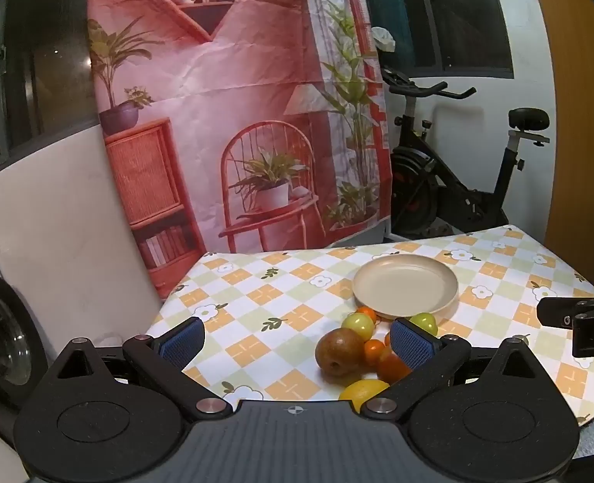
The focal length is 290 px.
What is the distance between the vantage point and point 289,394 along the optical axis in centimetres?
34.1

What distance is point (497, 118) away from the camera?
3.762ft

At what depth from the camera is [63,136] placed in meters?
0.802

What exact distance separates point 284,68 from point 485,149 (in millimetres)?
1122

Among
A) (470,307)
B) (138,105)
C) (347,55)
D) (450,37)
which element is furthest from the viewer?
(450,37)

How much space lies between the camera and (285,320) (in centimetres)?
48.3

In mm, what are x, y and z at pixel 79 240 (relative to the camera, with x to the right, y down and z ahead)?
(-879, -11, 926)

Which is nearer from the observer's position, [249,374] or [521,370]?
[521,370]

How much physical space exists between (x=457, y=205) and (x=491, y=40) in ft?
3.282

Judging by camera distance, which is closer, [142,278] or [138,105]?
[138,105]

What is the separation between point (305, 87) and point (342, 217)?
61.0 centimetres

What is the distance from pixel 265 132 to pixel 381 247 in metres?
0.607

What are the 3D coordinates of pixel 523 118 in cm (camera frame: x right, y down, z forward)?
(87.4, -48.8, 78.8)

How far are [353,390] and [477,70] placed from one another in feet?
5.738

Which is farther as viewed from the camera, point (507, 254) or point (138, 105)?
point (138, 105)

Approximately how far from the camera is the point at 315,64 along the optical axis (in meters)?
1.024

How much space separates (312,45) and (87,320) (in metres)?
1.513

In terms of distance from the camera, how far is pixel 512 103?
104.0 cm

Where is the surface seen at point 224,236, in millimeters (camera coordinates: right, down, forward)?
(-258, -18, 1009)

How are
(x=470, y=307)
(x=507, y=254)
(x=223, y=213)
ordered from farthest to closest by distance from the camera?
(x=223, y=213)
(x=507, y=254)
(x=470, y=307)

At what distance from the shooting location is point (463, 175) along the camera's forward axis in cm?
145.2

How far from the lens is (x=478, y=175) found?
1.369 meters

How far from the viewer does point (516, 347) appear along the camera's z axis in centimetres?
7.3
